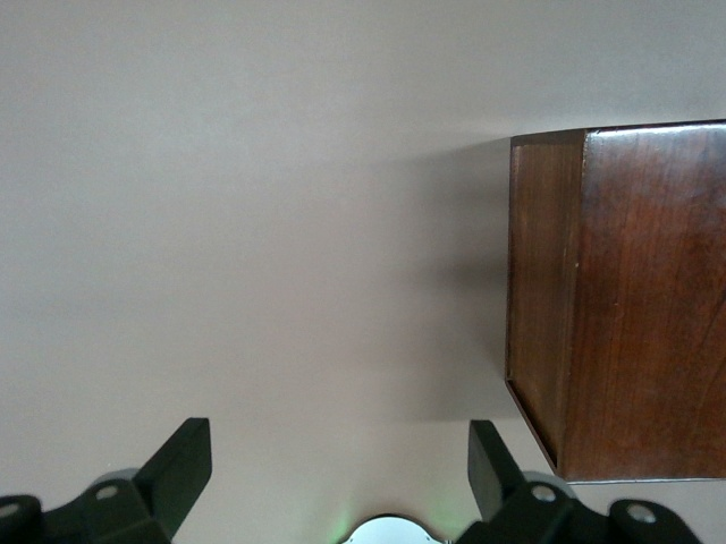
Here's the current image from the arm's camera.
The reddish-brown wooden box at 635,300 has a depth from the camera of 386 mm.
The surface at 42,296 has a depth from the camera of 631 mm.
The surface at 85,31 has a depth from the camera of 537 mm.
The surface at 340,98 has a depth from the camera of 549 mm.
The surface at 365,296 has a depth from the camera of 617 mm.
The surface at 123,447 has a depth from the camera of 698 mm.
